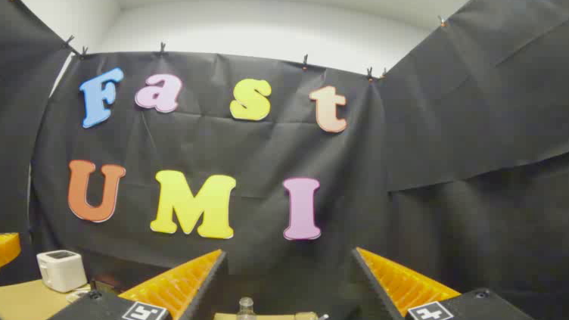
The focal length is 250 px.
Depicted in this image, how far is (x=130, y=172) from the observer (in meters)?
0.936

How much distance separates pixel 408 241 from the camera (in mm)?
868

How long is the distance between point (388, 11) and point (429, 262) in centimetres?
268.4

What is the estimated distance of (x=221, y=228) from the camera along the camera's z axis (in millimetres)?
959

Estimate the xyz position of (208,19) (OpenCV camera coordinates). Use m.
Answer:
(-0.709, -1.483, 1.824)

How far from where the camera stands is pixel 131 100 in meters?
1.028

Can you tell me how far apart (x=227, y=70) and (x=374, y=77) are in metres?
0.869

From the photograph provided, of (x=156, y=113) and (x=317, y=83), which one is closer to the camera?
(x=156, y=113)

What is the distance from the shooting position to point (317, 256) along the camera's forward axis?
0.978 meters

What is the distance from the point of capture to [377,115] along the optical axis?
122.3cm

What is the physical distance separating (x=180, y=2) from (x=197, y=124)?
203.9cm

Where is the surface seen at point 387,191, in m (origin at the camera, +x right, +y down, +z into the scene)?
(0.490, 0.173, 1.084)

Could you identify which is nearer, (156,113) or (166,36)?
(156,113)

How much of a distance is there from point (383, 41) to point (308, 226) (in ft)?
6.834

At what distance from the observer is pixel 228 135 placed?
1.088m

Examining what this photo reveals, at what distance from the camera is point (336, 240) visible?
1012 millimetres

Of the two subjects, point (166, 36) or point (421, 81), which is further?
point (166, 36)

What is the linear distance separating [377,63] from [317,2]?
40.78 inches

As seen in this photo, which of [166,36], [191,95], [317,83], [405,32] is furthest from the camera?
[405,32]

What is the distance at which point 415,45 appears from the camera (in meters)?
2.045

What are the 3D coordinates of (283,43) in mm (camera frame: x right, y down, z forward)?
(-9, -1088, 1794)

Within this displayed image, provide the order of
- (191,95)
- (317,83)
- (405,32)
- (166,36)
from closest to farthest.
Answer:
(191,95) < (317,83) < (166,36) < (405,32)

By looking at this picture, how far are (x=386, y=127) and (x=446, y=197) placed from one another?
0.568m
